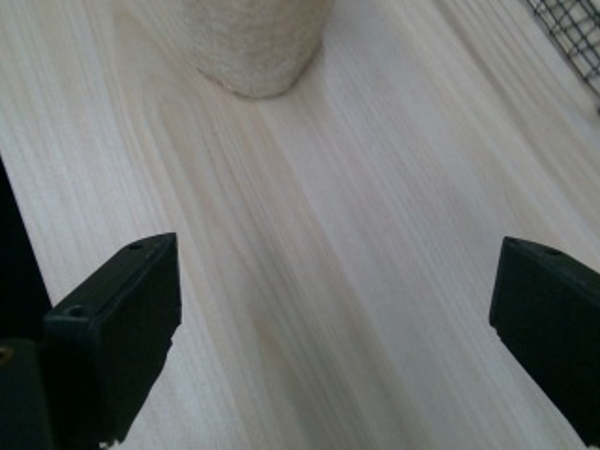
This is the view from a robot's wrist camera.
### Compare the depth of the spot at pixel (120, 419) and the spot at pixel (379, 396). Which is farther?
spot at pixel (379, 396)

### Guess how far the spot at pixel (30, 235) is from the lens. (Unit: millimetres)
160

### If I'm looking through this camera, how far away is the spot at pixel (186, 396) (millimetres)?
148

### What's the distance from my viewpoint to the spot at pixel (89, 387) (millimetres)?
64

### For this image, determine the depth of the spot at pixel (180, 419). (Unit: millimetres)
146

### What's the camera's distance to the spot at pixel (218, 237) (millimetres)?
162

